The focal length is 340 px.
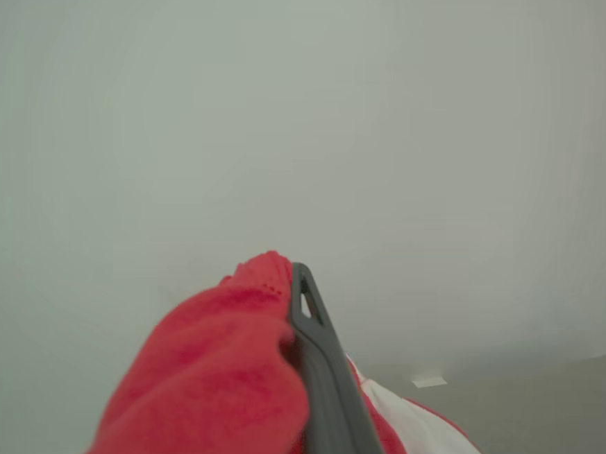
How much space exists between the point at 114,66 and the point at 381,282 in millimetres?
568

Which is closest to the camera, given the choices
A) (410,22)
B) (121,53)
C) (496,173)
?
(121,53)

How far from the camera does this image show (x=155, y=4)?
48.4 centimetres

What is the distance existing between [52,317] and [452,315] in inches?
29.87

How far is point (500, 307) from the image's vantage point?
2.382ft

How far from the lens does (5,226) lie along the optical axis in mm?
506

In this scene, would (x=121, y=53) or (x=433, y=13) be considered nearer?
(x=121, y=53)

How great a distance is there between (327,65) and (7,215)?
1.807 feet

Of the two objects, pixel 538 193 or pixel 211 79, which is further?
pixel 538 193

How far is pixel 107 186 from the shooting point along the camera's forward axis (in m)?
0.53

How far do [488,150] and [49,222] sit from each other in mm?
759

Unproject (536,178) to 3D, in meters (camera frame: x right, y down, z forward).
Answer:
(0.448, -0.093, 0.669)

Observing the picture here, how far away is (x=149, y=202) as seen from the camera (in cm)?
54.3

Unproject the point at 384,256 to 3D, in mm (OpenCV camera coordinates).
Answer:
(152, 55, 645)

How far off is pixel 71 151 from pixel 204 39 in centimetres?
26.0

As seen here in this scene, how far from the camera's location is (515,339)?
0.76 metres

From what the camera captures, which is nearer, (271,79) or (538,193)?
(271,79)

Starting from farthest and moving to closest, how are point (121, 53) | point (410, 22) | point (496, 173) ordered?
point (496, 173), point (410, 22), point (121, 53)

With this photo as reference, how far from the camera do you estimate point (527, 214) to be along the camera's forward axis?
2.245ft

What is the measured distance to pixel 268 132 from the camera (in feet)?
1.82

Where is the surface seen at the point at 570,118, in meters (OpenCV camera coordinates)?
(0.501, -0.203, 0.653)

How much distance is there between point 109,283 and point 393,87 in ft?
1.90

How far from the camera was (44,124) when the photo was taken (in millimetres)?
488
